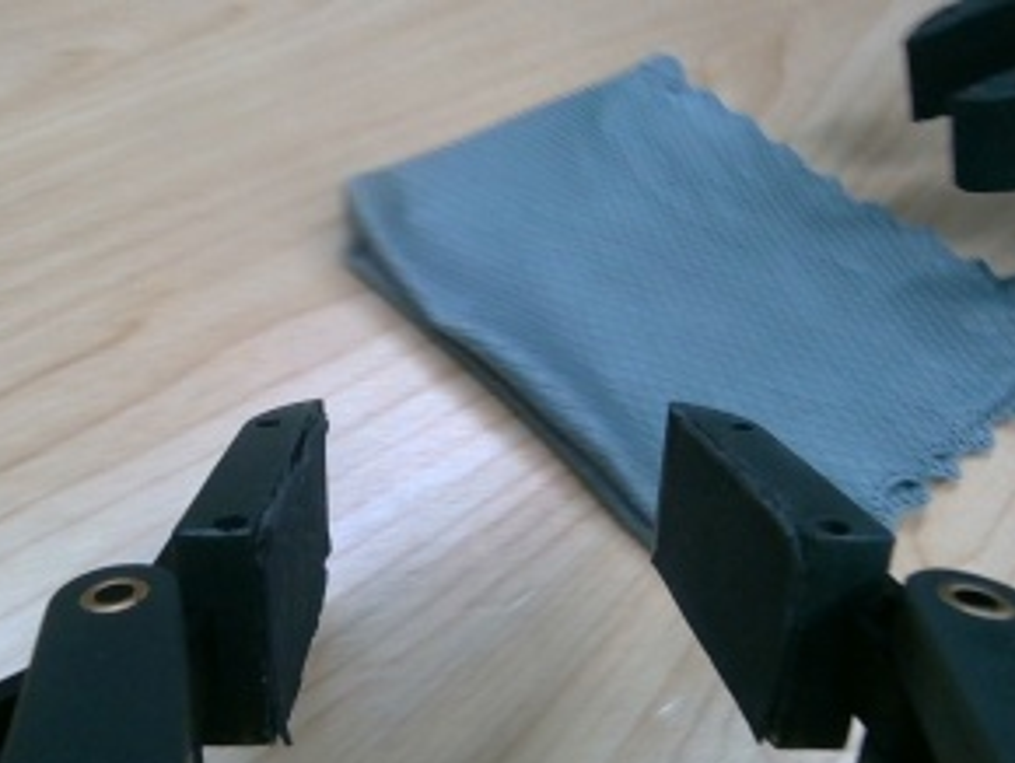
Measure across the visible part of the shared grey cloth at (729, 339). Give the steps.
Physical size ≈ 12.8 cm
Endpoints: (408, 161), (953, 463)
Size in the image = √((953 - 408)² + (463 - 161)²) = 623 px
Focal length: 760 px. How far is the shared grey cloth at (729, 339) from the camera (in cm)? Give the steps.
Depth = focal length × physical size / size in the image = 760 × 12.8 / 623 = 15.6 cm
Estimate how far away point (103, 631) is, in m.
0.061
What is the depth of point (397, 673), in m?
0.113
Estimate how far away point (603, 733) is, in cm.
11.1
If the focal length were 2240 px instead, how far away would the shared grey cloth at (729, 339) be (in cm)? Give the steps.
Depth = focal length × physical size / size in the image = 2240 × 12.8 / 623 = 46.0 cm
